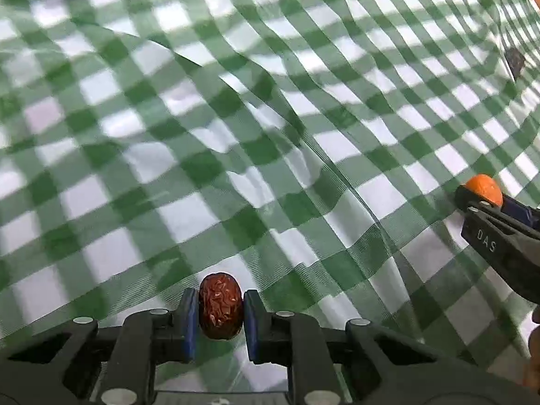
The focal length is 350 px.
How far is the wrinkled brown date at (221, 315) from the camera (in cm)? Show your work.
True size ≈ 2.8 cm
Edge pixels: (221, 272), (221, 339)
Size in pixels = 339 − 272 = 67 px
Depth = focal length × true size / size in pixels = 350 × 2.8 / 67 = 14.6 cm
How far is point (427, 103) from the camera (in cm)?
32.2
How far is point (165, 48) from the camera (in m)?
0.311
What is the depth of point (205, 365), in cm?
18.9
